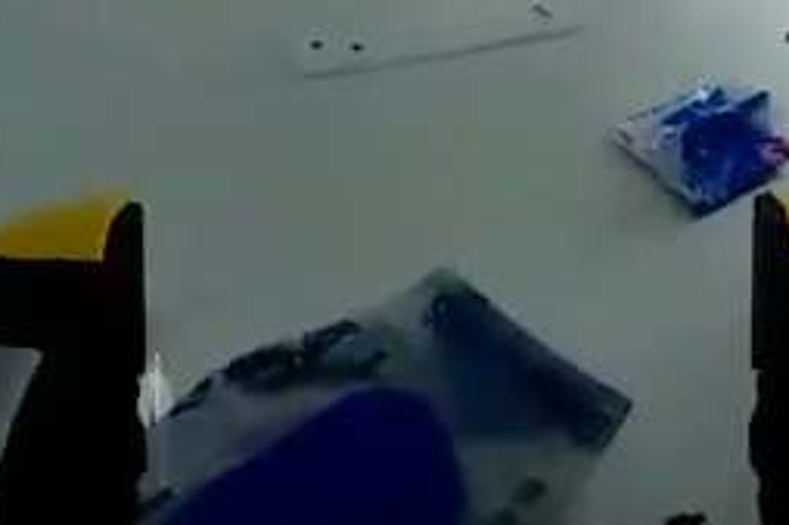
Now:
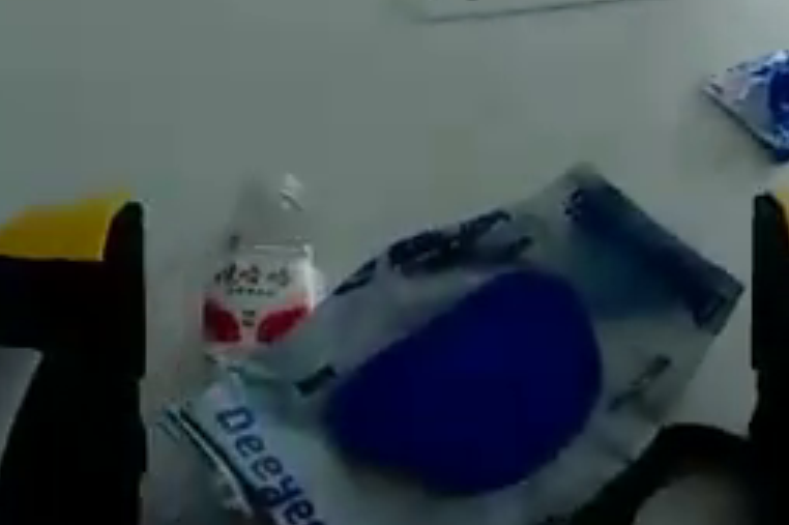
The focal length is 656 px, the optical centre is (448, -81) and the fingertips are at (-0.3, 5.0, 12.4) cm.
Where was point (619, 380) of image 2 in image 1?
[488, 505]
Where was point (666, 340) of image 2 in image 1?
[541, 462]
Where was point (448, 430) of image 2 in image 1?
out of view
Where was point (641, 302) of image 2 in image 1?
[511, 422]
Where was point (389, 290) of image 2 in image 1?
[227, 410]
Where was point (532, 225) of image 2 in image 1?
[387, 336]
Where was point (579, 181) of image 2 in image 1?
[440, 287]
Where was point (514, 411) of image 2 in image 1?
out of view
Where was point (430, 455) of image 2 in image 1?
out of view
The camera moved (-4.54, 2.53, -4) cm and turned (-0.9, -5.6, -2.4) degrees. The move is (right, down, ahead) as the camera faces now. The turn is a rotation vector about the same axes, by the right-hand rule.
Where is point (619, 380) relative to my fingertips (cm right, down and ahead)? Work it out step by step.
In image 1: (488, 505)
Lens distortion: too large to triangulate
Estimated depth ≈ 20.4 cm
Right of the camera ≈ 6.7 cm
Down from the camera ≈ 18.1 cm
From the fingertips = (right, down, depth) − fingertips = (6.7, 18.1, 20.4) − (-0.3, 5.0, 12.4) = (7.0, 13.1, 8.0) cm
Is that point where the fingertips would close? no
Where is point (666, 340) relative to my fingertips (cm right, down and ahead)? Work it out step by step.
In image 1: (541, 462)
Lens distortion: too large to triangulate
Estimated depth ≈ 21.6 cm
Right of the camera ≈ 8.9 cm
Down from the camera ≈ 17.1 cm
From the fingertips = (right, down, depth) − fingertips = (8.9, 17.1, 21.6) − (-0.3, 5.0, 12.4) = (9.2, 12.1, 9.2) cm
Is that point where the fingertips would close? no
